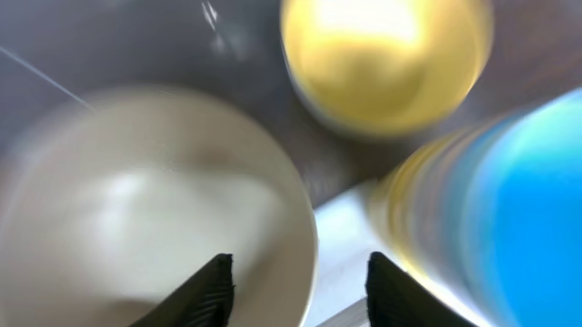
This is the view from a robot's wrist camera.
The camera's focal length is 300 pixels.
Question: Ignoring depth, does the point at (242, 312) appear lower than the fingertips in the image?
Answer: Yes

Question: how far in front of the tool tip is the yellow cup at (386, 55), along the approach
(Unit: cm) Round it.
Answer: 17 centimeters

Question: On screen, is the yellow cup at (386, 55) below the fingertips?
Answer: No

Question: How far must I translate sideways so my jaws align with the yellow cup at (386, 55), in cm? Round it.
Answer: Right: 7 centimeters

